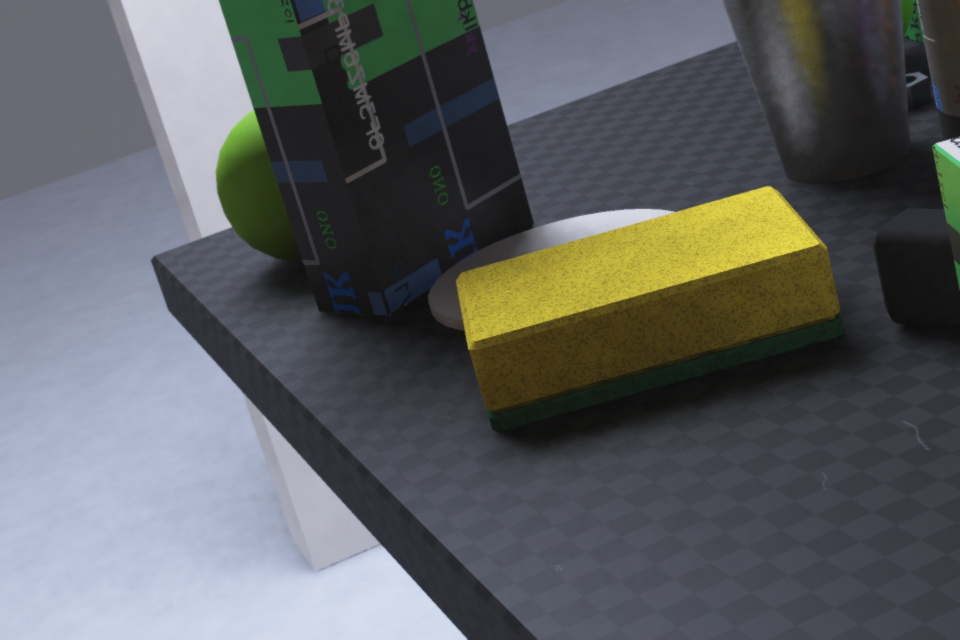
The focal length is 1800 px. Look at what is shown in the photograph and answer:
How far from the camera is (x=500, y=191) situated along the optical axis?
713mm

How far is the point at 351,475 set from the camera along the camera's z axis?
0.564 metres

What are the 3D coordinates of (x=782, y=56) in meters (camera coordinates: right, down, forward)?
(0.111, -0.096, 0.659)

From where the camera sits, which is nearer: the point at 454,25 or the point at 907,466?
the point at 907,466

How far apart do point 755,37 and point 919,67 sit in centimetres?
15.7

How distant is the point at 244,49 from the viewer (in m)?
0.659

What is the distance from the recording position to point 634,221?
68.5 centimetres

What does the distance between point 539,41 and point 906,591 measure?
4583mm

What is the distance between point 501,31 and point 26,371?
222.1 cm

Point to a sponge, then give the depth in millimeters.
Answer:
(646, 307), 533 millimeters

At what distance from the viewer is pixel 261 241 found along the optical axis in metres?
0.745

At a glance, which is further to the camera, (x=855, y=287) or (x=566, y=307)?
(x=855, y=287)

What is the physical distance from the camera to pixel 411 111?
67.6 cm

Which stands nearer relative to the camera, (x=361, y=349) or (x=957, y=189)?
(x=957, y=189)

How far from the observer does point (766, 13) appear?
65.3cm

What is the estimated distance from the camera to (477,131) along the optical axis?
702 millimetres

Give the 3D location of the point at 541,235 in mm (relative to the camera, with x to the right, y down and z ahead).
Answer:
(24, -33, 700)

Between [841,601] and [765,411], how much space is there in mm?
109
